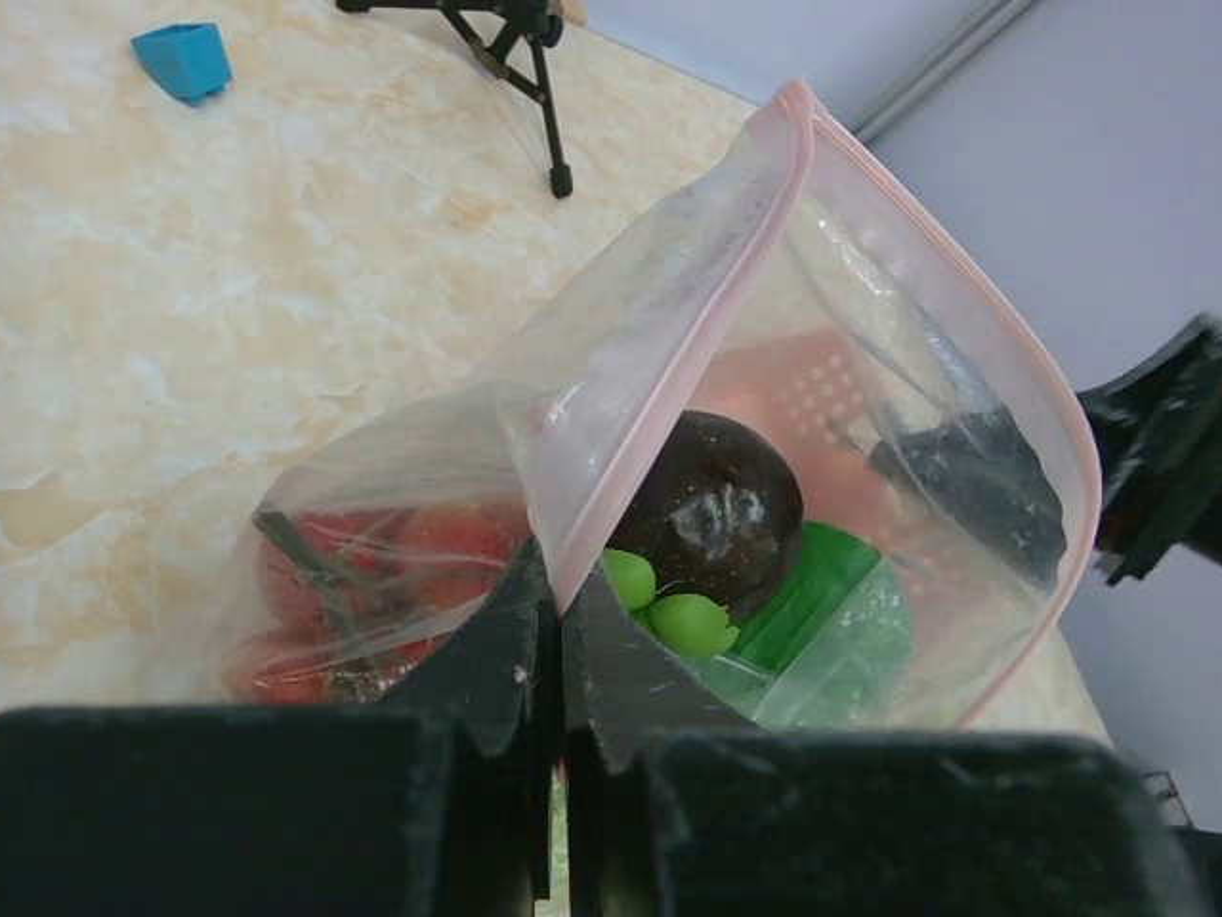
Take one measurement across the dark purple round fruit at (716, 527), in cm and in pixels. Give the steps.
Actual span ≈ 4.7 cm
Edges: (680, 590), (766, 441)
Span in pixels = √((766 − 680)² + (590 − 441)²) = 172 px
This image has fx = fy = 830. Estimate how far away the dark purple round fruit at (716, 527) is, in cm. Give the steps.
Distance from the camera = focal length × actual span / span in pixels = 830 × 4.7 / 172 = 22.7 cm
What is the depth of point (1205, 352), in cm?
25.0
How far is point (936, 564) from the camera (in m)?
0.21
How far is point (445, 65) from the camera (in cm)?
58.3
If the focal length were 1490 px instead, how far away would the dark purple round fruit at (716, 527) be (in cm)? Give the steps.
Distance from the camera = focal length × actual span / span in pixels = 1490 × 4.7 / 172 = 40.7 cm
